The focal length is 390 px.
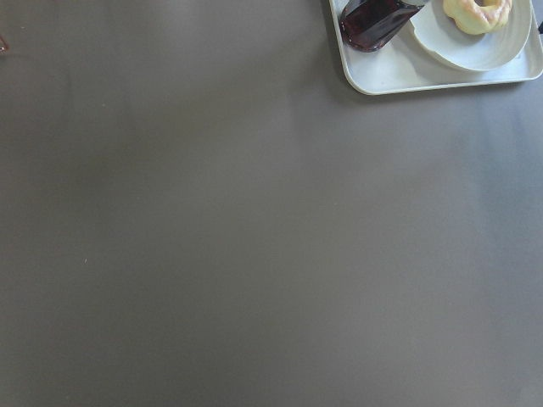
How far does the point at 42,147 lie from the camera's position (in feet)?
1.231

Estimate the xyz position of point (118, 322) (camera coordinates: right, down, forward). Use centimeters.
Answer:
(-14.6, 11.1, 37.5)

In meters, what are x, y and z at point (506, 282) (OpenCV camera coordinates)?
(0.295, 0.097, 0.496)

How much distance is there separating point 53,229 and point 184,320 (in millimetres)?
152

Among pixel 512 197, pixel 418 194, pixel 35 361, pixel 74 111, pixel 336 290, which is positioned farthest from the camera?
pixel 512 197

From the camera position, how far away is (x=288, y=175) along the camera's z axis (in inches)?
17.16

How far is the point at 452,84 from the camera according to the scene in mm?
506

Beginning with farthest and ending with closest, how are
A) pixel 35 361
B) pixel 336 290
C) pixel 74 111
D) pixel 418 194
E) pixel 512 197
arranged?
pixel 512 197
pixel 418 194
pixel 336 290
pixel 74 111
pixel 35 361

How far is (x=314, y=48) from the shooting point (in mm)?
461

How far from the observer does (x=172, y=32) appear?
420 millimetres

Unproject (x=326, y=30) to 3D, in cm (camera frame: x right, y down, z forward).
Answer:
(6.4, -20.9, 46.8)

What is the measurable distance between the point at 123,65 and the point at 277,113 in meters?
0.167

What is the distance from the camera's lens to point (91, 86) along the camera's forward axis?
1.288 feet

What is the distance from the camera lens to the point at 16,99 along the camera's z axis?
0.374 meters

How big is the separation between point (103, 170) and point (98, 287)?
112 mm

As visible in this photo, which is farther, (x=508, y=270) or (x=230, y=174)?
(x=508, y=270)

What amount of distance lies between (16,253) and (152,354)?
0.156 metres

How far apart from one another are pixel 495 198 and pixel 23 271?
1.766ft

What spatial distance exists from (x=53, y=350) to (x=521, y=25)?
698 mm

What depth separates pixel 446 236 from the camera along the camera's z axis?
0.481m

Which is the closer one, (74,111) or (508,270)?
(74,111)

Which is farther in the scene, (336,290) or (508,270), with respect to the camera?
(508,270)

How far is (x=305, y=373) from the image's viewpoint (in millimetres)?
416
